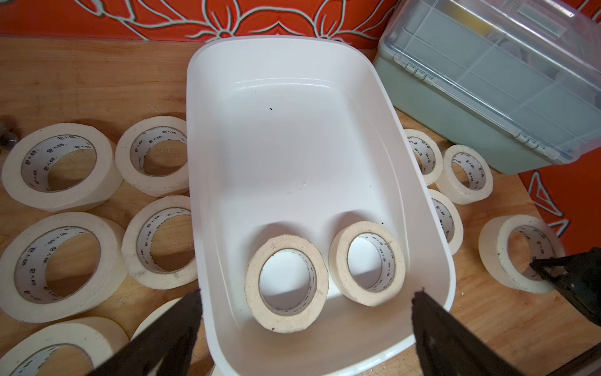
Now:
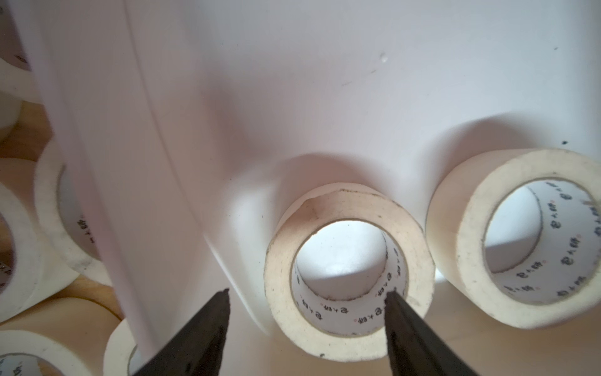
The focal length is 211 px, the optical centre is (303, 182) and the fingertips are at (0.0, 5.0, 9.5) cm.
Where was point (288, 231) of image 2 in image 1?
[259, 254]
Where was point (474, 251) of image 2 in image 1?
[344, 264]
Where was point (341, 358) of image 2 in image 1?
[283, 330]
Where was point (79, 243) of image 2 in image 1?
[141, 261]
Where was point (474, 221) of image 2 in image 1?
[342, 249]
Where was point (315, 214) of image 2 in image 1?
[273, 245]
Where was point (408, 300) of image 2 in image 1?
[317, 292]
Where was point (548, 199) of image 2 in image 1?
[378, 247]
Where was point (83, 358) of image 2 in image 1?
[111, 346]
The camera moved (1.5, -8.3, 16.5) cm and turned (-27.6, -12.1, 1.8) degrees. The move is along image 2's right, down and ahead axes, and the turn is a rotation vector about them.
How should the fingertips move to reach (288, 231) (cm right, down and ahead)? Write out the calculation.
In image 1: (259, 254)
Lens distortion: small
Corrected for the turn = (259, 254) rotated by (27.6, 12.1, -1.8) degrees = (306, 149)
Parallax in y = 149 − 231 = -82 px
Pixels from centre = 149 − 182 = -33 px
Depth = (focal length × move down − pixels from centre × move ahead) ÷ parallax = (211 × (-8.3) − (-33) × 16.5) ÷ (-82) = (-1751.3 − (-544.5)) ÷ (-82) = -1206.8 ÷ (-82) = 14.7 cm
Right of the camera ≈ -1.0 cm
Down from the camera ≈ 3.2 cm
From the fingertips = (right, down, depth) − fingertips = (-1.0, 3.2, 14.7) − (0.0, 5.0, 9.5) = (-1.0, -1.8, 5.2) cm
Would the fingertips close on that exact spot? no
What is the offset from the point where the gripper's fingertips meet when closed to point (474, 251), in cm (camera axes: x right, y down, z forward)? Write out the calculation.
In image 1: (344, 264)
Lens distortion: small
Corrected for the turn = (344, 264) rotated by (27.6, 12.1, -1.8) degrees = (390, 158)
Parallax in y = 158 − 251 = -93 px
Pixels from centre = 158 − 182 = -24 px
Depth = (focal length × move down − pixels from centre × move ahead) ÷ parallax = (211 × (-8.3) − (-24) × 16.5) ÷ (-93) = (-1751.3 − (-396)) ÷ (-93) = -1355.3 ÷ (-93) = 14.6 cm
Right of the camera ≈ 11.9 cm
Down from the camera ≈ 4.5 cm
From the fingertips = (right, down, depth) − fingertips = (11.9, 4.5, 14.6) − (0.0, 5.0, 9.5) = (11.9, -0.5, 5.1) cm
Would the fingertips close on that exact spot? no
